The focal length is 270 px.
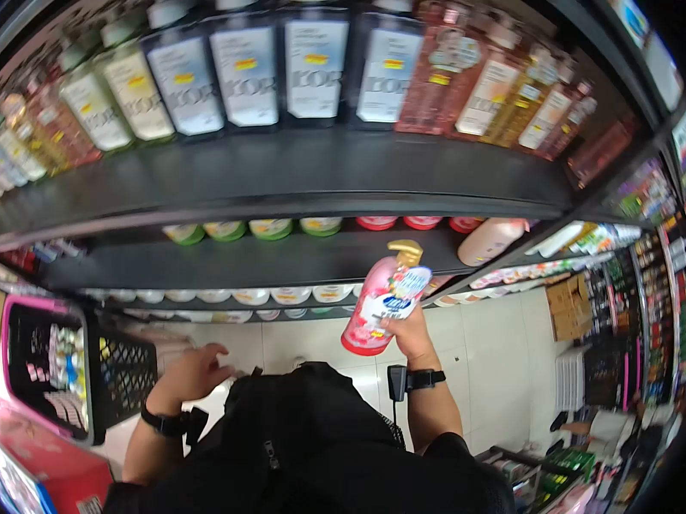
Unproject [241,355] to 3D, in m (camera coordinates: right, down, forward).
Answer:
(-0.495, 0.495, 1.177)

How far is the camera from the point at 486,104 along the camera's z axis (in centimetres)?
27.7

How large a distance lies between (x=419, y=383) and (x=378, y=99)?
449 mm

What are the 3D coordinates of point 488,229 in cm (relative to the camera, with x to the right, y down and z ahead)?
(32.6, -5.9, 52.2)

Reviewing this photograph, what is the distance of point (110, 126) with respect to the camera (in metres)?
0.213

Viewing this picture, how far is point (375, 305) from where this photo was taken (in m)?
0.433

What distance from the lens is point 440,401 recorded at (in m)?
0.395

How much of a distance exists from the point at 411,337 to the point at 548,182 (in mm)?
409

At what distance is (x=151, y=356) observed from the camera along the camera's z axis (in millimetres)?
694

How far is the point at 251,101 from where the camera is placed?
25.1 centimetres

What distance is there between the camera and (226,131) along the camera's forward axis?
0.289 m

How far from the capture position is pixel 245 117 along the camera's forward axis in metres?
0.271

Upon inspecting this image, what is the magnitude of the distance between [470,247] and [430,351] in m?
0.290

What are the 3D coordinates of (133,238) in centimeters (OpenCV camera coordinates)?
(-52.6, -4.6, 51.4)

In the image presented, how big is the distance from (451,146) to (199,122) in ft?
1.155

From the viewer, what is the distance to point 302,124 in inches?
12.16

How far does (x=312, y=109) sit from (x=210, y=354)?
38.6 centimetres
